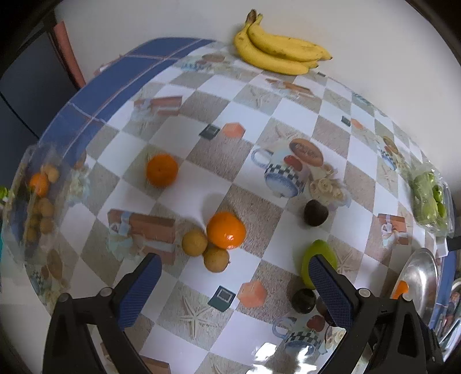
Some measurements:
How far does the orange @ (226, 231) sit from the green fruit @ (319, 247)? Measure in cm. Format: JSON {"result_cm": 9.5}
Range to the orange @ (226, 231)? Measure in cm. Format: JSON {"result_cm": 15.3}
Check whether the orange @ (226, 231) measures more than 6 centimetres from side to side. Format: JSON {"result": false}
